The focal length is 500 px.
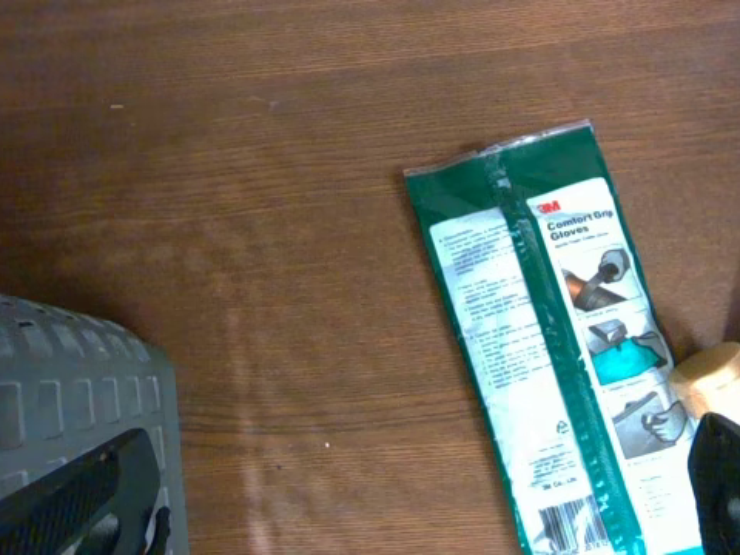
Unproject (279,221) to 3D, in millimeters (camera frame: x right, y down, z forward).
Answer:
(-66, -42, 379)

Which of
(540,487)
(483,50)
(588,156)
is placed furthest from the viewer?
(483,50)

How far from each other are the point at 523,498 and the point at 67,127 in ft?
1.446

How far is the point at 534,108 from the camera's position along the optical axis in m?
0.361

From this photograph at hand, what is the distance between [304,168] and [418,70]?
0.378 ft

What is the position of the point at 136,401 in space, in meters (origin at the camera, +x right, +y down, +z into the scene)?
(-0.135, 0.072, 0.302)

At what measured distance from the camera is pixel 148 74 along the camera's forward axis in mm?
414

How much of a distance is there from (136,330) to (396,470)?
216 millimetres

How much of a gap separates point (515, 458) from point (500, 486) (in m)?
0.027

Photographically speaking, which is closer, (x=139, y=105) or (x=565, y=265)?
(x=565, y=265)

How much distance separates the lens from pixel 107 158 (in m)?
0.409

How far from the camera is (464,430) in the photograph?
13.22 inches

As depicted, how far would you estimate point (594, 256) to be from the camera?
1.062ft

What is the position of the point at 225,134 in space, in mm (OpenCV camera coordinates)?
(-110, -110, 396)

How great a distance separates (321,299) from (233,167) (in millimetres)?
124

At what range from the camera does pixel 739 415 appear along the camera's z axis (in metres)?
0.270

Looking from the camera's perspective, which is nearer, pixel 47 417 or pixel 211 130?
pixel 47 417

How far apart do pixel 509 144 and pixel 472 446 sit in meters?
0.214

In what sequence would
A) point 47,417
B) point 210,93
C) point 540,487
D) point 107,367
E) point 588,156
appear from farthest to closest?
point 210,93 > point 588,156 > point 540,487 > point 107,367 > point 47,417

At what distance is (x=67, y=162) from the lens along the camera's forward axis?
41.3 centimetres

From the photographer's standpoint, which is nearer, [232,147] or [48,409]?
[48,409]

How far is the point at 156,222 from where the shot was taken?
39.4cm

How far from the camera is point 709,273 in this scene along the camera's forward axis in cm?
32.5
